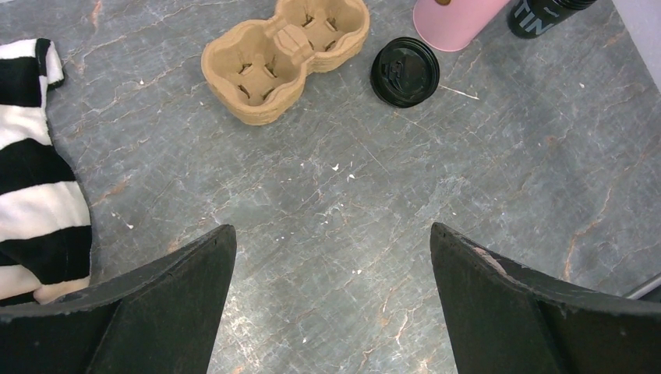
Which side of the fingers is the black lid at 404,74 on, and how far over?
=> To be in line with the black lid at 404,74, the fingertips should slide 4.0 inches to the right.
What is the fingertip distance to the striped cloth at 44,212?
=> The striped cloth at 44,212 sits 14.6 inches from the gripper's fingertips.
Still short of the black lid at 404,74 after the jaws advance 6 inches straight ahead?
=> yes
